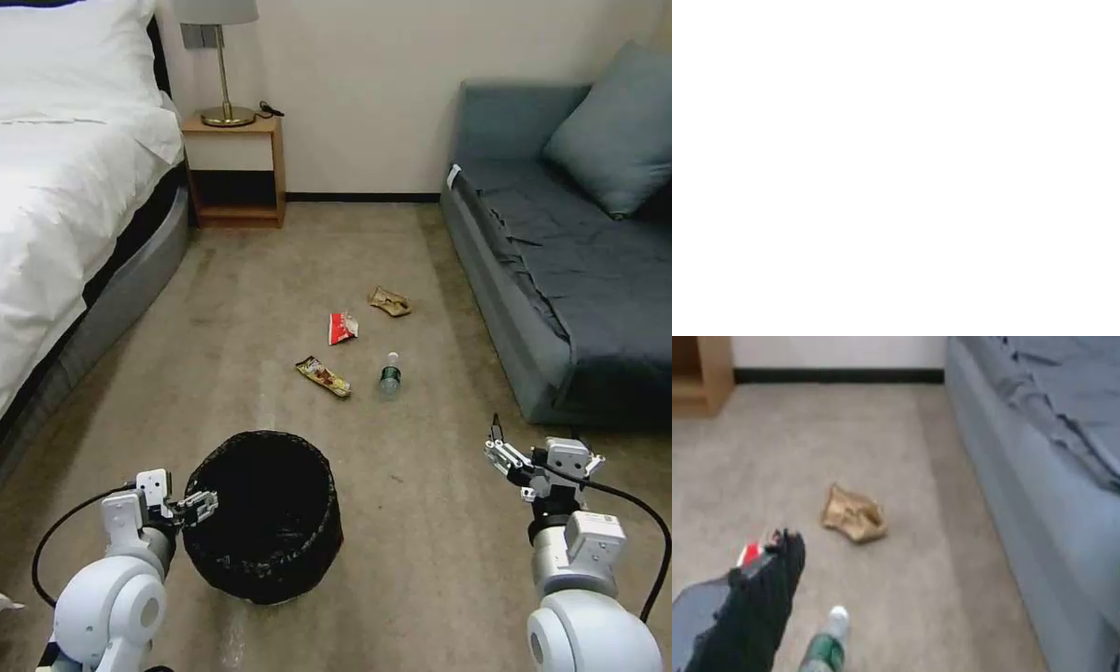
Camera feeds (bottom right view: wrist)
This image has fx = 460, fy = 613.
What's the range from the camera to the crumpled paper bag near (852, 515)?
105.6 cm

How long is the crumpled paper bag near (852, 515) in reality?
16.0 cm

